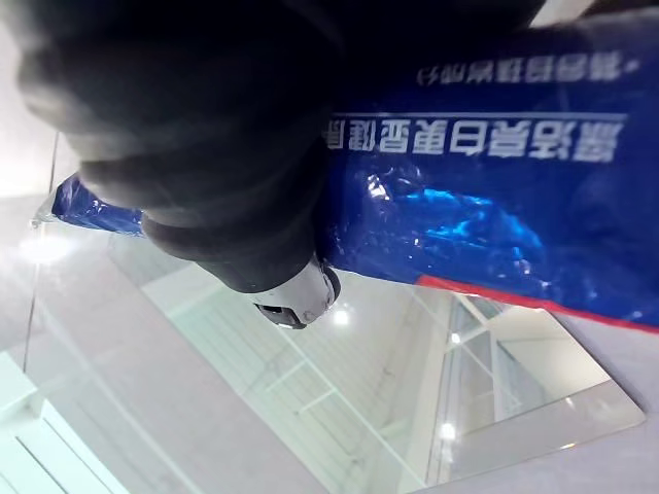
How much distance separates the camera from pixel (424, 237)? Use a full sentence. Measured from the camera, pixel (424, 237) is 7.0 centimeters away.
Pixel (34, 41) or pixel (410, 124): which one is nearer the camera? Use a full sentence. The nearer to the camera, of pixel (34, 41) and pixel (410, 124), is pixel (34, 41).
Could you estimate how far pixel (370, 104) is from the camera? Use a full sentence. Pixel (370, 104) appears at a camera distance of 6.8 centimeters.
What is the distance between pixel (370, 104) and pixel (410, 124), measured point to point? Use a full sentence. The segment joining pixel (370, 104) and pixel (410, 124) has a length of 1.0 centimeters.
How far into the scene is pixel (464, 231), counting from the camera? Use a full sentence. Along the camera's viewing axis, pixel (464, 231) is 6.4 centimeters out.
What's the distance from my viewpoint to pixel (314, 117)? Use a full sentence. From the lens, pixel (314, 117) is about 6.6 centimeters away.
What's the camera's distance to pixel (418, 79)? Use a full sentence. The range from the camera to pixel (418, 79) is 6.1 centimeters.
